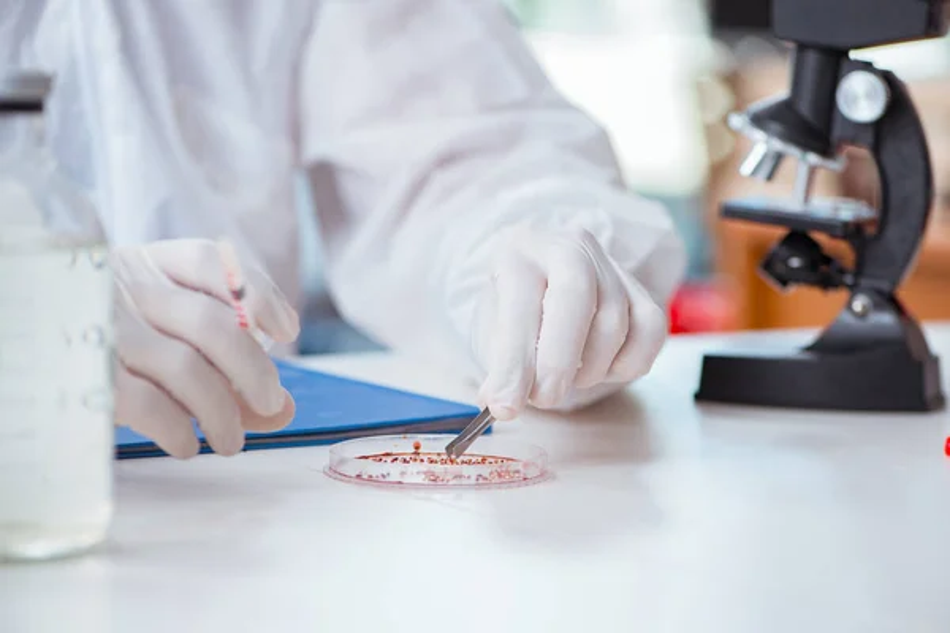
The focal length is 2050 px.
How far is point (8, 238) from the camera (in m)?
0.71
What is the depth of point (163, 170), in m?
1.25
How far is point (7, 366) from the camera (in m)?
0.72
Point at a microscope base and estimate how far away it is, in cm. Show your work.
Position in the image: (825, 380)
Edge pixels: (702, 377), (939, 380)
Size in the image = sqrt((939 - 702)**2 + (380 - 377)**2) = 237 px
Actual size ~ 12.2 cm
Depth = focal length * actual size / size in the image = 2050 * 12.2 / 237 = 105.5 cm
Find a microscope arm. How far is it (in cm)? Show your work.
Position in the image: (893, 179)
Edge pixels: (885, 72), (895, 288)
Size in the image = sqrt((895 - 885)**2 + (288 - 72)**2) = 216 px
Actual size ~ 11.3 cm
Depth = focal length * actual size / size in the image = 2050 * 11.3 / 216 = 107.2 cm
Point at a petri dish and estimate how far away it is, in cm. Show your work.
Position in the image: (436, 462)
Edge pixels: (330, 461), (547, 464)
Size in the image = sqrt((547 - 330)**2 + (464 - 461)**2) = 217 px
Actual size ~ 9.3 cm
Depth = focal length * actual size / size in the image = 2050 * 9.3 / 217 = 87.9 cm
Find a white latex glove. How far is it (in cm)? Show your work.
Position in the image: (195, 348)
Edge pixels: (157, 242), (233, 453)
Size in the image = sqrt((233 - 157)**2 + (453 - 242)**2) = 224 px
Actual size ~ 8.9 cm
Depth = focal length * actual size / size in the image = 2050 * 8.9 / 224 = 81.5 cm
